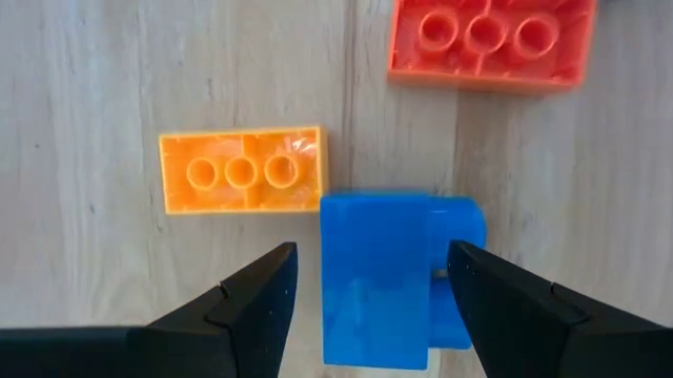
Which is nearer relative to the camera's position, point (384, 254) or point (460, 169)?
point (384, 254)

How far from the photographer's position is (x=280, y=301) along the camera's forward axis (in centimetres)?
8.5

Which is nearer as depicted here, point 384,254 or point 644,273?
point 384,254

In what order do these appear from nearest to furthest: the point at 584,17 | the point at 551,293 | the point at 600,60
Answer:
1. the point at 551,293
2. the point at 584,17
3. the point at 600,60

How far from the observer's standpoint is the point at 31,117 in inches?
6.55

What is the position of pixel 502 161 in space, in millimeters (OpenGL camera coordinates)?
(67, 13, -140)

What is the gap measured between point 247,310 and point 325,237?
5.7 cm

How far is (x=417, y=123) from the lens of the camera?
0.142m

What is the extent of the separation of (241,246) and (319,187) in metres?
0.060

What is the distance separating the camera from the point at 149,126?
0.521 feet

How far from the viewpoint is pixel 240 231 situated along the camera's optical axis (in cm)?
16.1

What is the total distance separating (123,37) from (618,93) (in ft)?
0.690

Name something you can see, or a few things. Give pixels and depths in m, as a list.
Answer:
- yellow brick (241, 171): 0.134 m
- blue block (384, 278): 0.120 m
- orange-red brick (486, 39): 0.114 m

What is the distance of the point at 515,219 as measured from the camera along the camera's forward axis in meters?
0.143

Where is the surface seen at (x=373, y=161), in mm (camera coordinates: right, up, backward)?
(15, 14, -147)

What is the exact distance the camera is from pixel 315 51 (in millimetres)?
143

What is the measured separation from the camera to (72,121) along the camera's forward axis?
0.537ft

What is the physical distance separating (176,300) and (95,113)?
0.326ft
